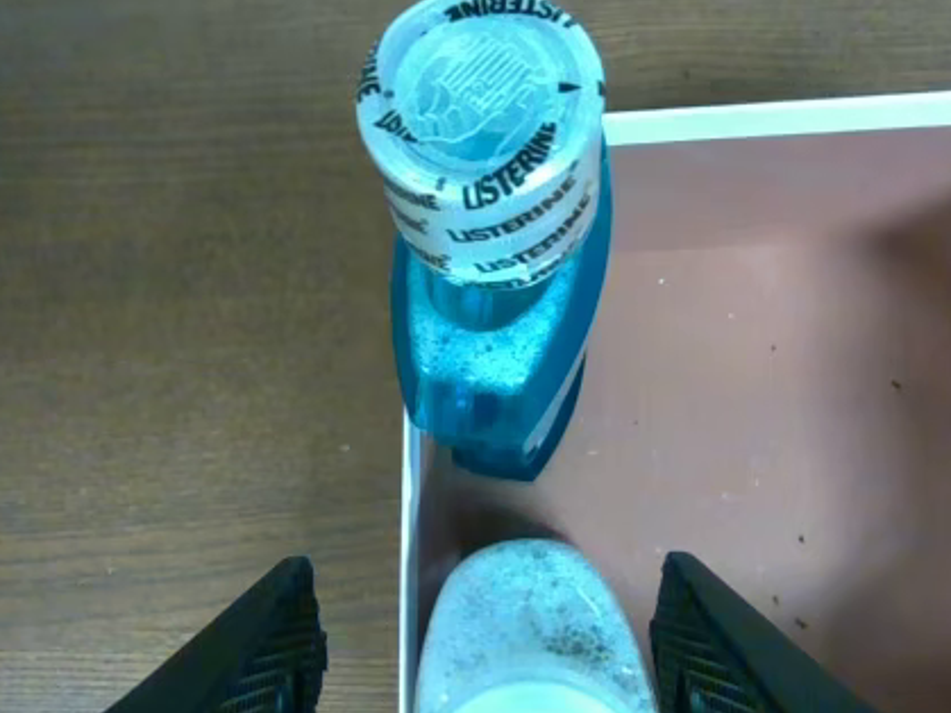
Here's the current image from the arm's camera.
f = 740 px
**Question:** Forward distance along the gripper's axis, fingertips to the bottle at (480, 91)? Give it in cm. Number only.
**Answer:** 2.5

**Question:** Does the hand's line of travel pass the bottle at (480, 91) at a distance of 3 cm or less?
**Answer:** no

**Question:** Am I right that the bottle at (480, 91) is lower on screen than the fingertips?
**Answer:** no

